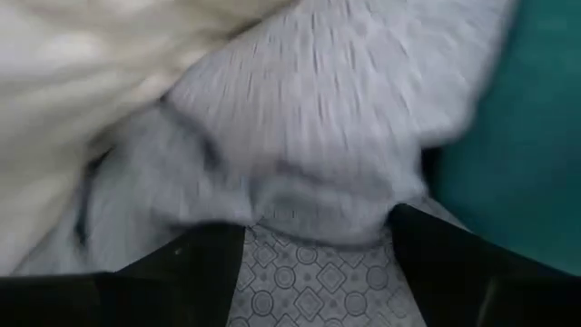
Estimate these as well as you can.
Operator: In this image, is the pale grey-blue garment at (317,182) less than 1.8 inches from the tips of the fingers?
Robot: Yes
